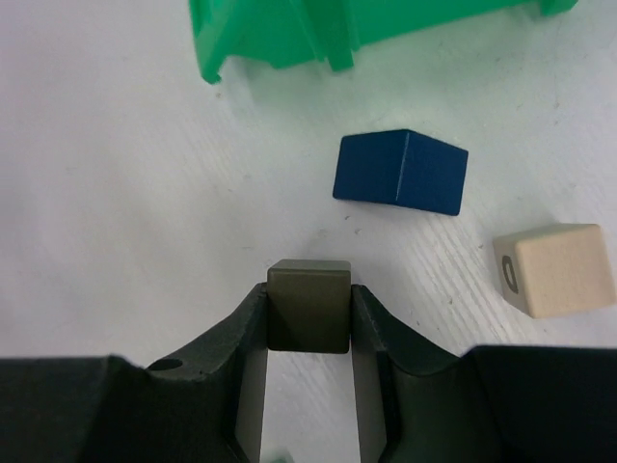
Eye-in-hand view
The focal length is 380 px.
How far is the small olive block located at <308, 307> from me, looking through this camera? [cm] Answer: It's roughly 13.3 cm from the lens.
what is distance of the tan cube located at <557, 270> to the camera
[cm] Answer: It's roughly 13.8 cm from the lens.
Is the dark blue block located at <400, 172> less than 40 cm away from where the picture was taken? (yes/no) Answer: Yes.
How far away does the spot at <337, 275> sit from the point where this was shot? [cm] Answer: 13.2 cm or so.
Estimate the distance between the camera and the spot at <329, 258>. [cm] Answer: The camera is 18.0 cm from the spot at <329, 258>.
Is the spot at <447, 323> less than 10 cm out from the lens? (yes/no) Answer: No.
